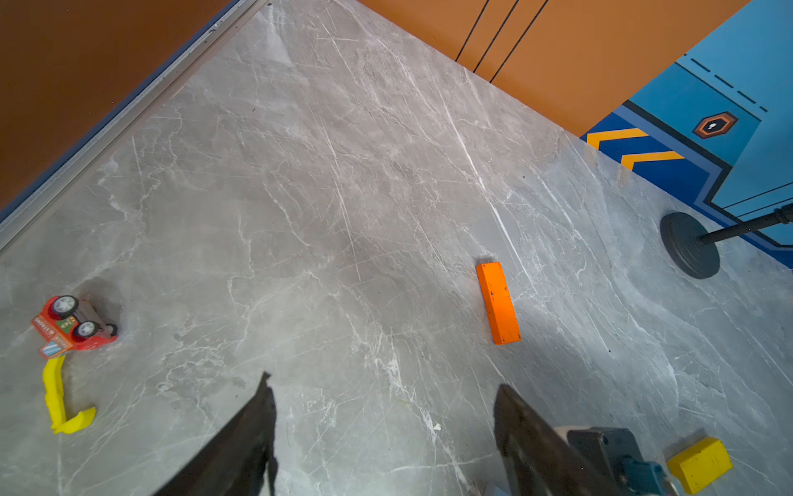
Compared with the jaws, the red toy car is off to the left.
Lining my fingers up with the orange block takes a sideways move of 133 millimetres to the right.
In the pointing direction, the distance still to close between the jaws and the red toy car is 92 millimetres.
Along where the gripper points, the separation between its tips and the orange block is 190 millimetres.
